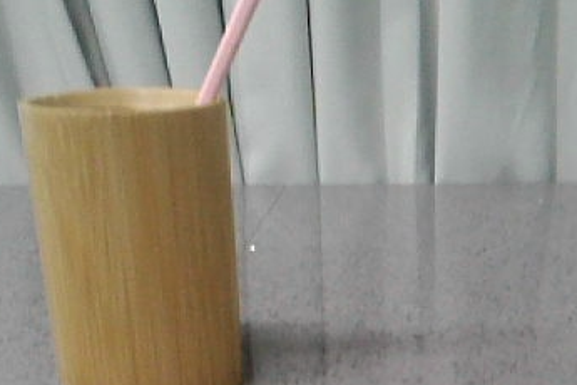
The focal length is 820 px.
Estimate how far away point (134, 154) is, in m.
0.312
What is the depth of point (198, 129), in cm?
32.4
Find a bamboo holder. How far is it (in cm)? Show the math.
Position in the image: (129, 164)
Edge pixels: (42, 266), (235, 244)
Size in pixels = √((235 − 42)² + (266 − 244)²) = 194 px
True size ≈ 7.8 cm
Distance = focal length × true size / size in pixels = 820 × 7.8 / 194 = 33.0 cm
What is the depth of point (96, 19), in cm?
72.9
